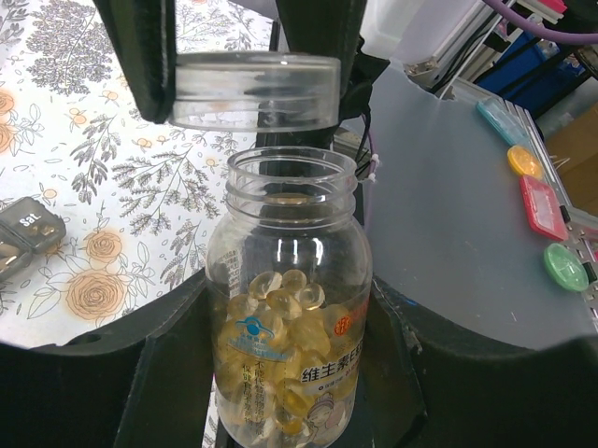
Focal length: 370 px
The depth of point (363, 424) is 12.1 in.
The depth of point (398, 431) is 3.2 in.
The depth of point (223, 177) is 15.0 in.
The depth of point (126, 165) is 13.6 in.
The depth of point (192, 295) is 4.1 in.
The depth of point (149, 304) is 3.8 in.
